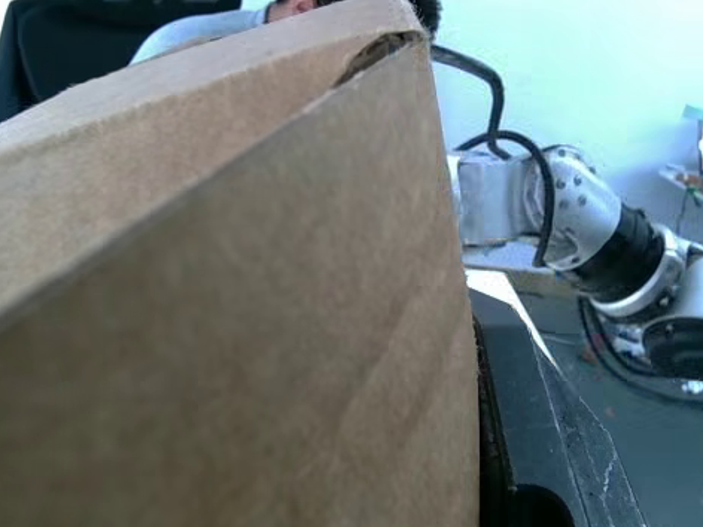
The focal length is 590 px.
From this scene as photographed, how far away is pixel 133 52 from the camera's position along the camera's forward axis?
1009 mm

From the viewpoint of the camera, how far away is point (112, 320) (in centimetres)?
9.0

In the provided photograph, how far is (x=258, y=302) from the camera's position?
0.095 meters

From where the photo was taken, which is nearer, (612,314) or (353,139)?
(353,139)

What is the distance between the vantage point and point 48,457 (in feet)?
0.294

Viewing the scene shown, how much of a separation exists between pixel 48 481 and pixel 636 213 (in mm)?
395

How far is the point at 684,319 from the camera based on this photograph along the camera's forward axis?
377mm

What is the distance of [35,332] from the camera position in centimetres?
8.7

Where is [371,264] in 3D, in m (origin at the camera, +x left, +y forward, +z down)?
(-0.004, 0.108, 0.000)

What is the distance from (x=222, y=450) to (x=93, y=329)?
27 mm

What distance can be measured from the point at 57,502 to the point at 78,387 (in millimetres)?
17

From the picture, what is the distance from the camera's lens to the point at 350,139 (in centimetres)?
10.3

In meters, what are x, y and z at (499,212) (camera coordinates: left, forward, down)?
(-0.096, 0.375, -0.034)

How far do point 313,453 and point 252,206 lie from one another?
44mm

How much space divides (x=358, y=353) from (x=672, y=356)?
35.7 cm

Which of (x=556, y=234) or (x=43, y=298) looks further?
(x=556, y=234)

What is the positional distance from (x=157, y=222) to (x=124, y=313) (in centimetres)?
1.5

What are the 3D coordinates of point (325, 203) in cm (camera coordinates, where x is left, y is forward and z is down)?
(0.4, 9.9, -1.0)

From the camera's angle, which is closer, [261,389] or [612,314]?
[261,389]

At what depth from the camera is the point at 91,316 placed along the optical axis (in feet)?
0.293

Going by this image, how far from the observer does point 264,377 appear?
0.095m
